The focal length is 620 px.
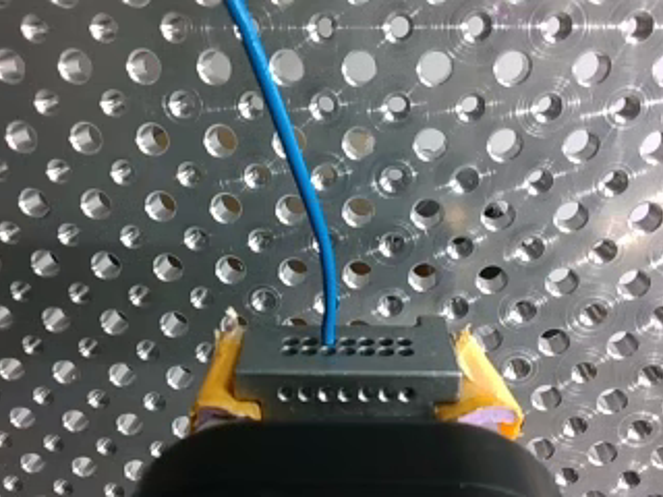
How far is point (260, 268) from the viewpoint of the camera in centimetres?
19.4

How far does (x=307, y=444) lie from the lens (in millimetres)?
80

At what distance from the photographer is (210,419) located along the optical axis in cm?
11.5

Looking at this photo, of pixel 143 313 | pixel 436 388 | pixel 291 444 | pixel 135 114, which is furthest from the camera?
pixel 143 313

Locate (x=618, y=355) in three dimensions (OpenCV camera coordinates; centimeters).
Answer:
(8.8, 3.3, 19.0)

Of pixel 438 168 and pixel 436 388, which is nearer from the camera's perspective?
pixel 436 388

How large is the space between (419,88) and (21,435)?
185mm

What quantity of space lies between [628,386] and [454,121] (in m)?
0.100

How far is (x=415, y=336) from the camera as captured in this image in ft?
0.410

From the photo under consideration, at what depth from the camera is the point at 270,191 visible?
185mm

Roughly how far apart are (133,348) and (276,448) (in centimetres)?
14.3

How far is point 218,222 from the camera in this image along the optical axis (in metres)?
0.190

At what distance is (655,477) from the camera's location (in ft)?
0.667

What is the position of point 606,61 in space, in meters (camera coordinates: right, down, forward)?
(0.071, -0.048, 0.162)

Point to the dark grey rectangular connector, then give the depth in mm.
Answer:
(344, 367), 116 mm

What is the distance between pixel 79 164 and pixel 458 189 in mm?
112

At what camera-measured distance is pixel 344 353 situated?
12.2cm
